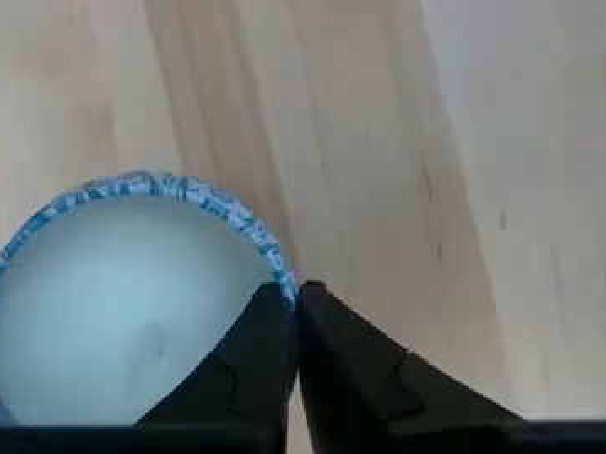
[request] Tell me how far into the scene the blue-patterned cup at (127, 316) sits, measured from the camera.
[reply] ~10.8 centimetres
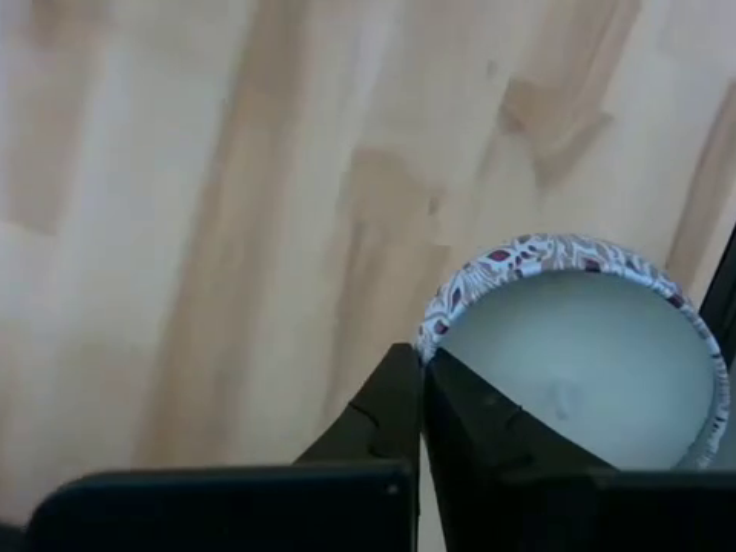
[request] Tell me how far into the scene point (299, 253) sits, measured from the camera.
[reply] ~17.2 centimetres
